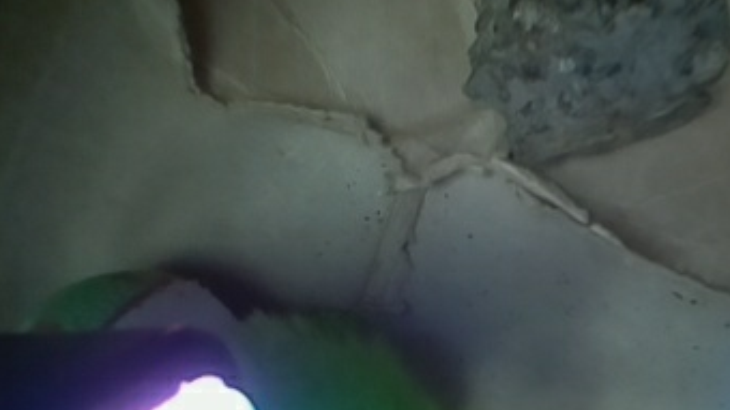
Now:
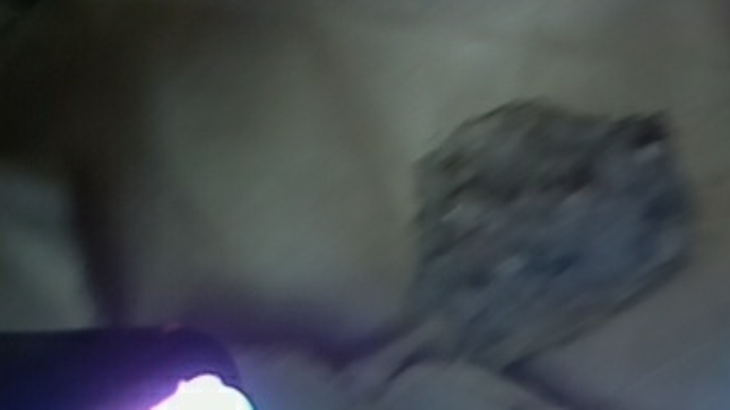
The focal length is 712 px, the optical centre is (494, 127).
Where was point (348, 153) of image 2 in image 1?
out of view
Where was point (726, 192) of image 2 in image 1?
out of view
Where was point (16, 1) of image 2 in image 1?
out of view
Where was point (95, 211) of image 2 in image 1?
out of view
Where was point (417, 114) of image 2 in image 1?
out of view
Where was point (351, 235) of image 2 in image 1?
[412, 35]
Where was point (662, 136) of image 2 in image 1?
out of view
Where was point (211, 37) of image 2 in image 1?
out of view
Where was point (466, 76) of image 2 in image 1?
out of view
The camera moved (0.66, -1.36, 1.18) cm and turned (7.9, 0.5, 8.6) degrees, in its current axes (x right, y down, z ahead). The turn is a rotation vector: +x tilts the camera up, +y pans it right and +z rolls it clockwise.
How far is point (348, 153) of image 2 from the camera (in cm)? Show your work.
In image 1: out of view, so can't triangulate
Depth ≈ 11.6 cm
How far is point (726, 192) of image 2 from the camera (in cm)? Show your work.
In image 1: out of view, so can't triangulate
Depth ≈ 11.4 cm
